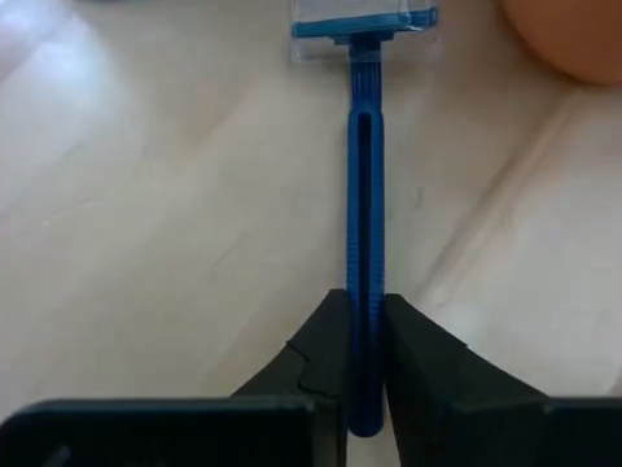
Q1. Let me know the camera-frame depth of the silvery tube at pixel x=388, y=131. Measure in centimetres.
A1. This image doesn't seem to have a silvery tube in it.

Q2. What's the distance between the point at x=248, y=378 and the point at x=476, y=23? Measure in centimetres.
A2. about 12.7 cm

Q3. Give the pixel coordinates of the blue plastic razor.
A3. x=363, y=196

